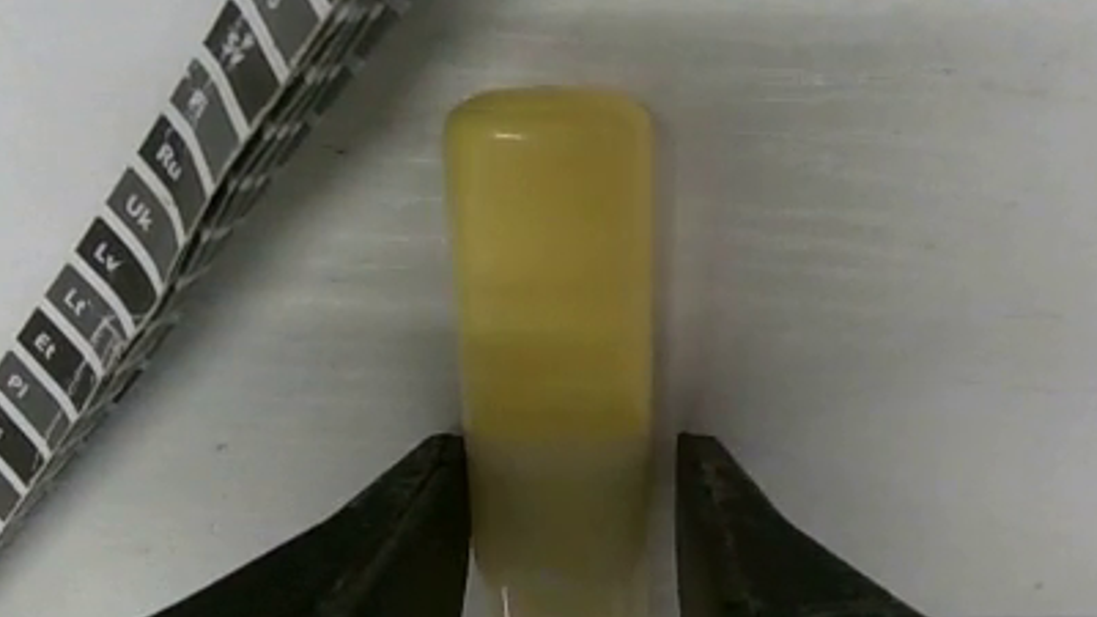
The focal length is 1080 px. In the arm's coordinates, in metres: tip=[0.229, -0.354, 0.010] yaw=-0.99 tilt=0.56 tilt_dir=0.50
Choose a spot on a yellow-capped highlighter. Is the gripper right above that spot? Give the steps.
Yellow-capped highlighter: at (547, 163)
Where the gripper would land: (568, 457)
Gap right in the picture ≈ -0.003 m
Gap up in the picture ≈ 0.044 m
Picture right, in the arm's axes = (cos(yaw), sin(yaw)) = (cos(-0.99), sin(-0.99)) = (0.549, -0.836)
Picture up, in the arm's axes = (-sin(yaw), cos(yaw)) = (0.836, 0.549)
Move = gap right × picture right + gap up × picture up = -0.003 × (0.549, -0.836) + 0.044 × (0.836, 0.549) = (0.035, 0.027) m
Goal = tip + move = (0.229, -0.354) + (0.035, 0.027) = (0.264, -0.327) m
Distance to move = √(0.035² + 0.027²) = 0.044 m
Lined up (within 0.02 m)? 0.044 ≥ 0.02, so no
